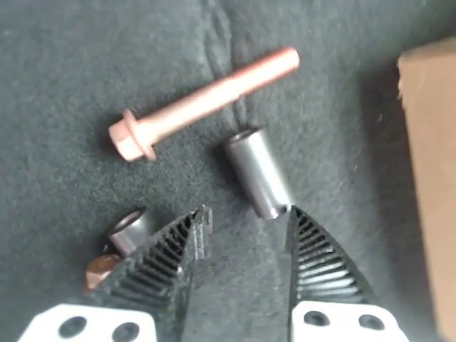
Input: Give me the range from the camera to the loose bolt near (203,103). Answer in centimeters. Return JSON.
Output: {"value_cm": 11.4}
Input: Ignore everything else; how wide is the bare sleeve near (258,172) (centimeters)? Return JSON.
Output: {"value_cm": 1.7}
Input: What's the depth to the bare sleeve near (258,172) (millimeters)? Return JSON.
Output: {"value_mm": 122}
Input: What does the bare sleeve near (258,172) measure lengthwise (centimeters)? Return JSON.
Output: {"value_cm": 3.5}
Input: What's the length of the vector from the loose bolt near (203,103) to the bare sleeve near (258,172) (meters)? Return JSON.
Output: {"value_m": 0.032}
